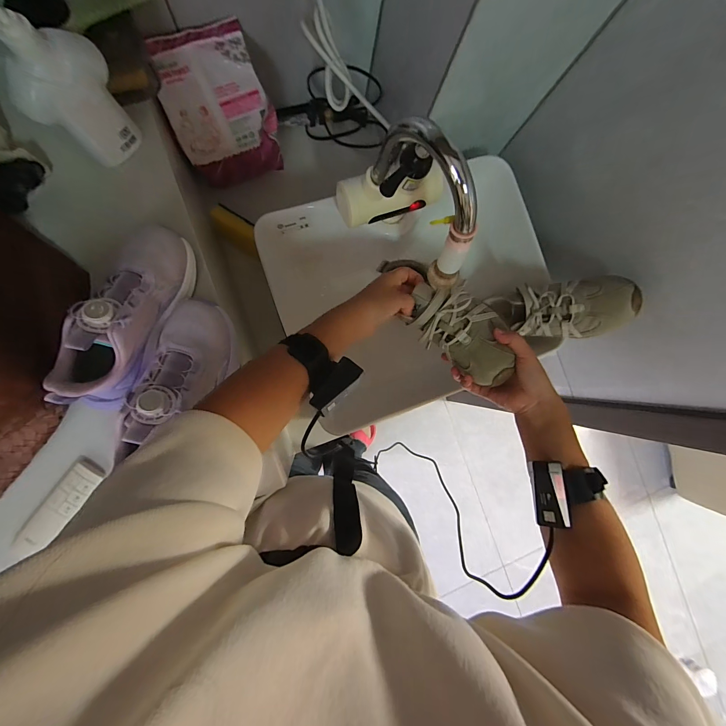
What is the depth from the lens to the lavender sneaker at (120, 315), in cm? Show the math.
Edge pixels: (171, 231), (59, 404)
Actual size across the line of sight ≈ 24.1 cm
Size in the image = √((171 - 59)² + (404 - 231)²) = 206 px
Focal length ≈ 330 px
Depth = focal length × actual size / size in the image = 330 × 24.1 / 206 = 38.6 cm
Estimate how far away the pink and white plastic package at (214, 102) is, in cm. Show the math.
Edge pixels: (185, 28), (247, 180)
Actual size across the line of sight ≈ 27.4 cm
Size in the image = √((247 - 185)² + (180 - 28)²) = 164 px
Depth = focal length × actual size / size in the image = 330 × 27.4 / 164 = 55.1 cm
